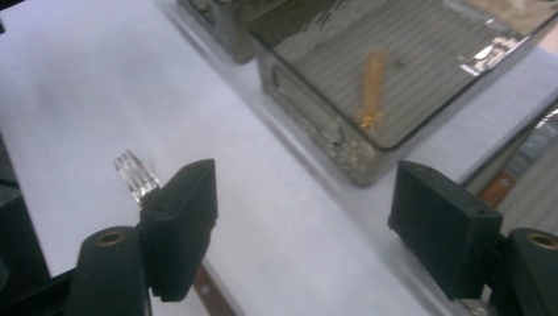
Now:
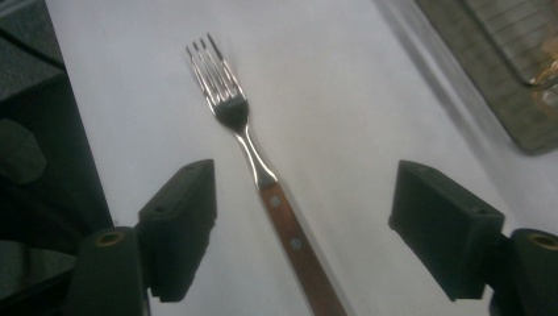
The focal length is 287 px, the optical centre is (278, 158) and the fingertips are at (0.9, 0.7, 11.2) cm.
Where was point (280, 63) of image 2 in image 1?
[186, 158]
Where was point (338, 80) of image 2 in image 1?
[228, 162]
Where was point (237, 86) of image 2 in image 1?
[155, 180]
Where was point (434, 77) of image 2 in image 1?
[294, 146]
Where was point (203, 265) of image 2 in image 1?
out of view
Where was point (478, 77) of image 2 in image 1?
[319, 142]
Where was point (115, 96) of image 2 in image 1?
[61, 206]
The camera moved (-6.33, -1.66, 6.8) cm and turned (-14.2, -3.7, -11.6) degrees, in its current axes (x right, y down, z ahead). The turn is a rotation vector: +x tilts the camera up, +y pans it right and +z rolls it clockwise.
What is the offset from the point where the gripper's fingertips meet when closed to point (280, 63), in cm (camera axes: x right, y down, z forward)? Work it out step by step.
In image 1: (186, 158)
Lens distortion: small
Without the rotation = (186, 158) rotated by (14.2, 3.7, 11.6) degrees = (212, 69)
Parallax in x = 212 - 280 = -68 px
Pixels from centre = 212 - 278 = -66 px
Depth = (focal length * move right - pixels from centre * move ahead) / parallax = (287 * (-6.33) - (-66) * 6.8) / (-68) = (-1816.71 - (-448.8)) / (-68) = -1367.91 / (-68) = 20.1 cm
Right of the camera = (x - centre x) * depth / focal length = (280 - 278) * 20.1 / 287 = 0.1 cm
Down from the camera = (y - centre y) * depth / focal length = (63 - 158) * 20.1 / 287 = -6.7 cm
From the fingertips = (right, down, depth) - fingertips = (0.1, -6.7, 20.1) - (0.9, 0.7, 11.2) = (-0.8, -7.4, 8.9) cm
Between the fingers? no
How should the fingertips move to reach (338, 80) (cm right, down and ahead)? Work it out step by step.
In image 1: (228, 162)
Lens distortion: small
Without the rotation = (228, 162) rotated by (14.2, 3.7, 11.6) degrees = (253, 82)
Parallax in x = 253 - 338 = -85 px
Pixels from centre = 253 - 278 = -25 px
Depth = (focal length * move right - pixels from centre * move ahead) / parallax = (287 * (-6.33) - (-25) * 6.8) / (-85) = (-1816.71 - (-170)) / (-85) = -1646.71 / (-85) = 19.4 cm
Right of the camera = (x - centre x) * depth / focal length = (338 - 278) * 19.4 / 287 = 4.1 cm
Down from the camera = (y - centre y) * depth / focal length = (80 - 158) * 19.4 / 287 = -5.3 cm
From the fingertips = (right, down, depth) - fingertips = (4.1, -5.3, 19.4) - (0.9, 0.7, 11.2) = (3.2, -6.0, 8.2) cm
Between the fingers? no
